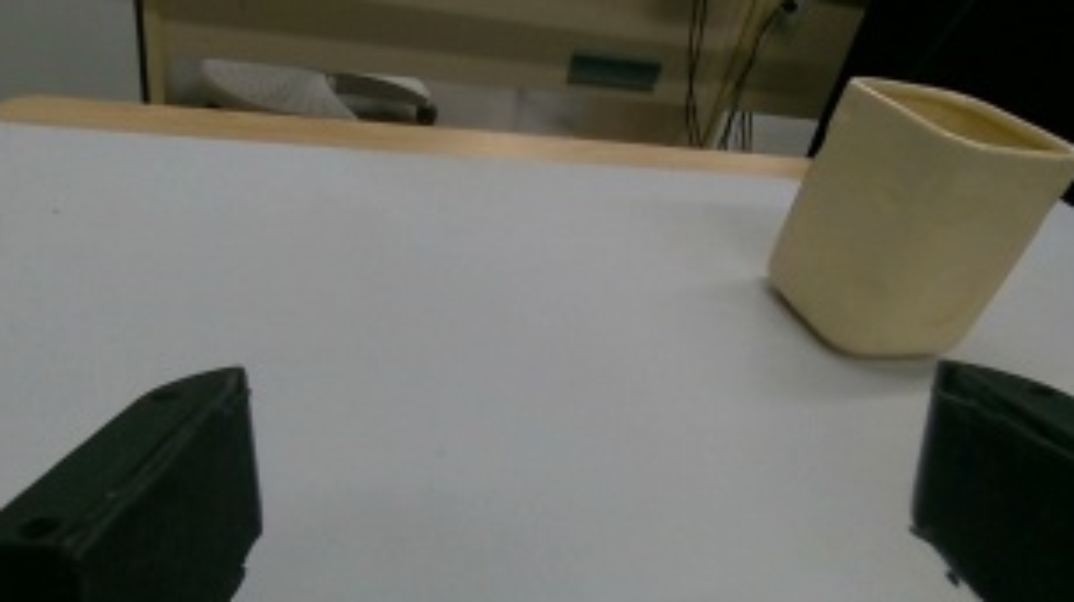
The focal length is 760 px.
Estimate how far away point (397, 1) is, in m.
1.390
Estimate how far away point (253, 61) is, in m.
1.379
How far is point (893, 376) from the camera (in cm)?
35.8
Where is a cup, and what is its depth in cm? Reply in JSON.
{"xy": [939, 180], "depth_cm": 30.3}
